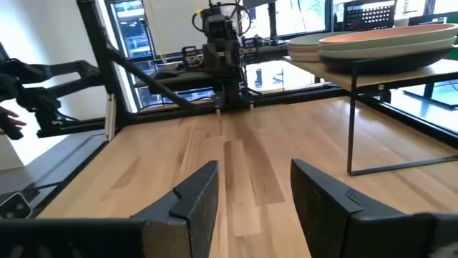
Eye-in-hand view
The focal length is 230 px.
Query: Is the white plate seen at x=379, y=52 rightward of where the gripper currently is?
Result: yes
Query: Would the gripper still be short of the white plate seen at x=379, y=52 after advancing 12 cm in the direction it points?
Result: yes
